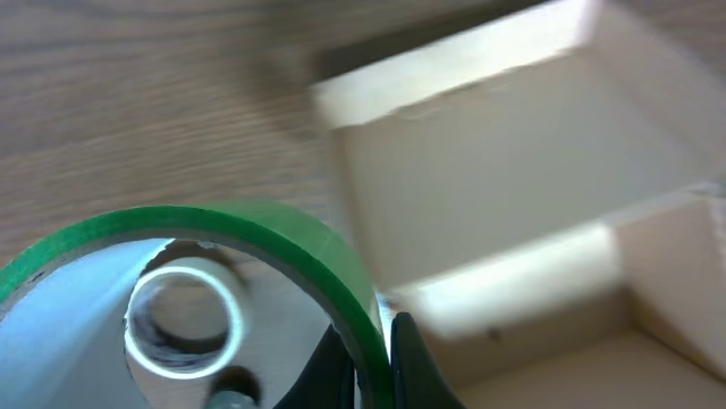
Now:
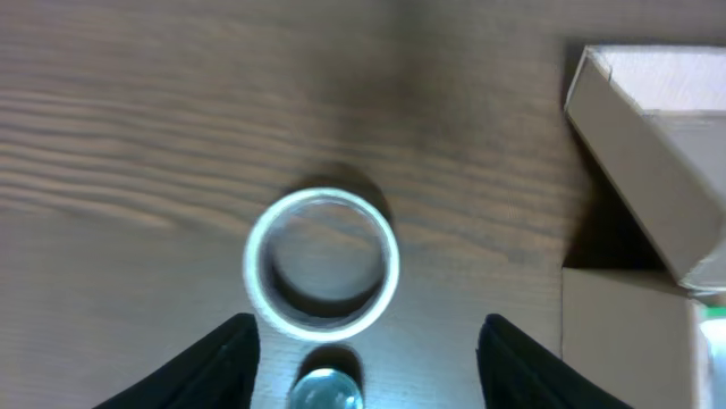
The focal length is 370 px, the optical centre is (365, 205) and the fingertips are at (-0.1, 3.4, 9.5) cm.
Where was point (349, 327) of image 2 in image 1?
[219, 360]
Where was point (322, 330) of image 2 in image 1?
[200, 368]
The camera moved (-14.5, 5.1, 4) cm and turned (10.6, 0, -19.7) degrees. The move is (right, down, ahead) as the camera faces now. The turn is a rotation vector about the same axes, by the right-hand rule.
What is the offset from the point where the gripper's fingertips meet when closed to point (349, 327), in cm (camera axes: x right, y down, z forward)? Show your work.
In image 1: (219, 360)
Lens distortion: small
Corrected for the turn = (219, 360) rotated by (-10.6, 0, 19.7) degrees = (146, 380)
Shift in x = 146 - 349 = -203 px
Pixels from centre = 146 - 365 = -219 px
Depth = (focal length * move right - pixels from centre * move ahead) / shift = (370 * (-14.5) - (-219) * 4) / (-203) = (-5365 - (-876)) / (-203) = -4489 / (-203) = 22.1 cm
Right of the camera = (x - centre x) * depth / focal length = (349 - 365) * 22.1 / 370 = -1.0 cm
Down from the camera = (y - centre y) * depth / focal length = (327 - 205) * 22.1 / 370 = 7.3 cm
From the fingertips = (right, down, depth) - fingertips = (-1.0, 7.3, 22.1) - (-0.1, 3.4, 9.5) = (-0.9, 3.9, 12.6) cm
Between the fingers? no
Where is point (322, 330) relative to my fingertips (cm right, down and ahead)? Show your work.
In image 1: (200, 368)
Lens distortion: small
Corrected for the turn = (200, 368) rotated by (-10.6, 0, 19.7) degrees = (123, 382)
Shift in x = 123 - 322 = -199 px
Pixels from centre = 123 - 365 = -242 px
Depth = (focal length * move right - pixels from centre * move ahead) / shift = (370 * (-14.5) - (-242) * 4) / (-199) = (-5365 - (-968)) / (-199) = -4397 / (-199) = 22.1 cm
Right of the camera = (x - centre x) * depth / focal length = (322 - 365) * 22.1 / 370 = -2.6 cm
Down from the camera = (y - centre y) * depth / focal length = (330 - 205) * 22.1 / 370 = 7.5 cm
From the fingertips = (right, down, depth) - fingertips = (-2.6, 7.5, 22.1) - (-0.1, 3.4, 9.5) = (-2.5, 4.1, 12.6) cm
Between the fingers? no
